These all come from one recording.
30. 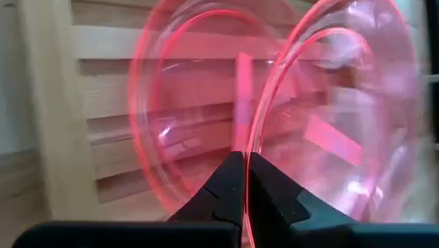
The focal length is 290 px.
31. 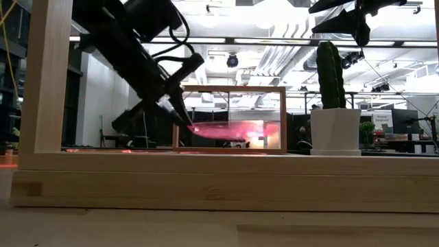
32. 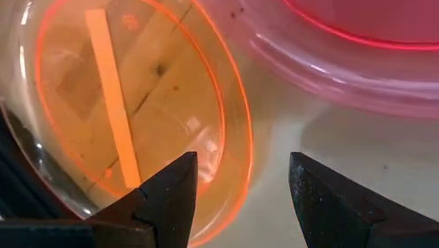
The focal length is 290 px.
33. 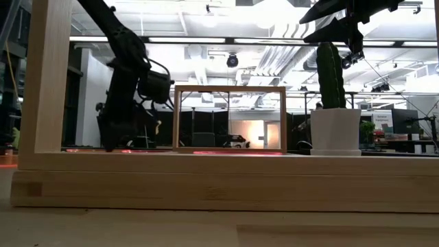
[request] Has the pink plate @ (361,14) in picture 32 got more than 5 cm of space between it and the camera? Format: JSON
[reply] {"value": true}
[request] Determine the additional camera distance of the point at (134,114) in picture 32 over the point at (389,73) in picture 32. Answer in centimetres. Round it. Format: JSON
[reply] {"value_cm": 5}
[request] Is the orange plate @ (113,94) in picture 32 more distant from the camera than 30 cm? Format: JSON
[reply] {"value": false}
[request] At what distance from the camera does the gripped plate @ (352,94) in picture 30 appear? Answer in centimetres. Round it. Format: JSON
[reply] {"value_cm": 23}
